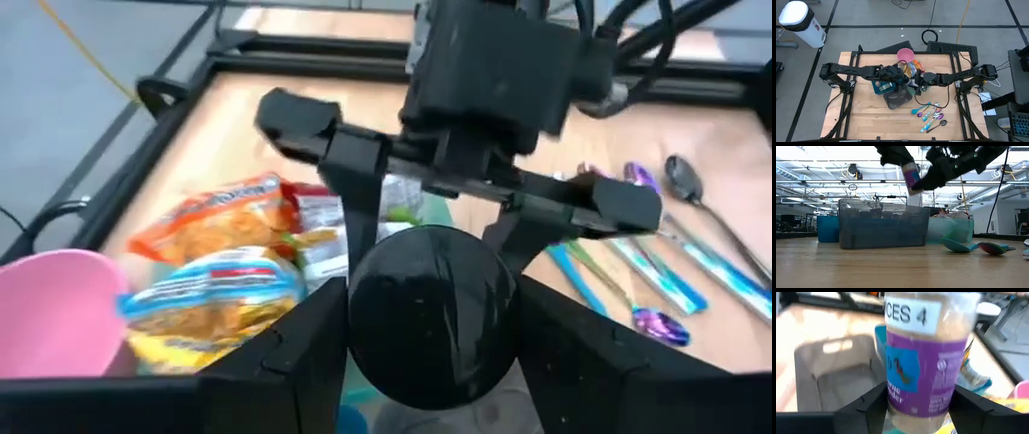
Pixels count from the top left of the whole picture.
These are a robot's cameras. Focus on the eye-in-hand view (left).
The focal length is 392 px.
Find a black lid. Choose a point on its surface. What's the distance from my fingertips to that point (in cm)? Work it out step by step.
Where the fingertips would meet: at (426, 290), depth ≈ 11.0 cm
Black lid: at (433, 316), depth ≈ 8.5 cm
Forward = object depth - fingertip depth = 8.5 - 11.0 = -2.5 cm
Right of the fingertips ≈ 0.0 cm
Down from the fingertips ≈ 0.2 cm
Distance = √(forward² + right² + down²) = √((-2.5)² + 0.0² + 0.2²) = 2.5 cm
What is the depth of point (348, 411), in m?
0.251
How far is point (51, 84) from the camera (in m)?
2.102
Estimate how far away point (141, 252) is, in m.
0.292
